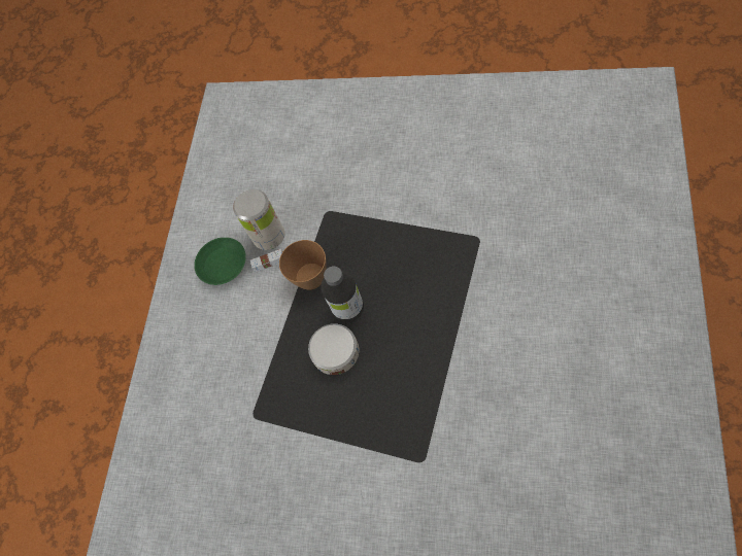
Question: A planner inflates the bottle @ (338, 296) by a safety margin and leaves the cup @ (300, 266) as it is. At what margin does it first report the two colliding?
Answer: 2.7 centimetres.

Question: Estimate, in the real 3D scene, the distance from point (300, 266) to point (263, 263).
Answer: 7.1 centimetres.

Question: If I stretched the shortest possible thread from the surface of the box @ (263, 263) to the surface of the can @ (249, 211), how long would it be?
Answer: 1.5 centimetres.

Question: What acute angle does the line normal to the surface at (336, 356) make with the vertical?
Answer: 0 deg.

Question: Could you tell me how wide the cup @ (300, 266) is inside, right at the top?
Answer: 8.3 centimetres.

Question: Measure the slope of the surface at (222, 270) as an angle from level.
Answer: 0 deg.

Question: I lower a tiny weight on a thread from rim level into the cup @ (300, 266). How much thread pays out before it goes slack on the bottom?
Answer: 6.3 centimetres.

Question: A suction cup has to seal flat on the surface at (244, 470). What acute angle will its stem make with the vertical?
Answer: 0 deg.

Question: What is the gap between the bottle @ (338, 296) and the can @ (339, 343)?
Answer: 1.6 centimetres.

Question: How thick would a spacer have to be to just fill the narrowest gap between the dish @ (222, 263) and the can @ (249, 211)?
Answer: 2.0 centimetres.

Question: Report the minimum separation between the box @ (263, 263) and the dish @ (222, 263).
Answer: 0.8 centimetres.

